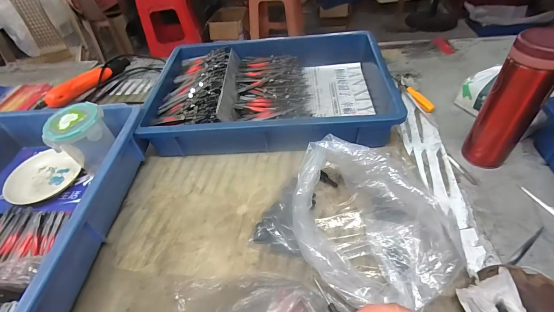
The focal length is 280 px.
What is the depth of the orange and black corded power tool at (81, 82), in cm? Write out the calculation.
Opposite edges: (45, 103), (129, 61)
True size across the view ~ 22.5 cm
Size in the image = sqrt((129 - 45)**2 + (103 - 61)**2) = 94 px
Distance from the camera = focal length * true size / size in the image = 280 * 22.5 / 94 = 67.0 cm
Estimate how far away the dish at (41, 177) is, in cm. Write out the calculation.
Opposite edges: (3, 199), (73, 159)
True size across the view ~ 13.6 cm
Size in the image = sqrt((73 - 3)**2 + (199 - 159)**2) = 81 px
Distance from the camera = focal length * true size / size in the image = 280 * 13.6 / 81 = 47.0 cm
